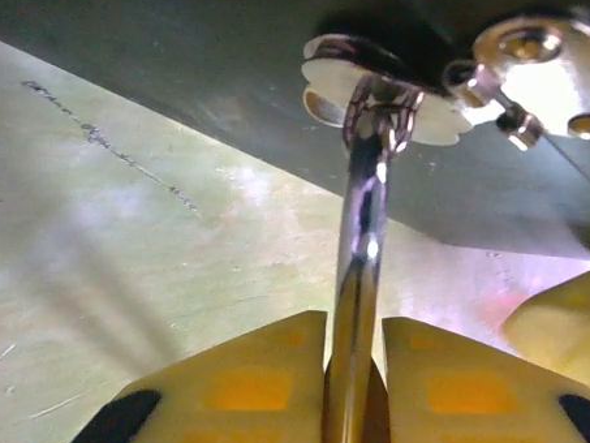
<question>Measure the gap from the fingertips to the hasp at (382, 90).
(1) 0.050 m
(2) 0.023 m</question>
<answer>1</answer>
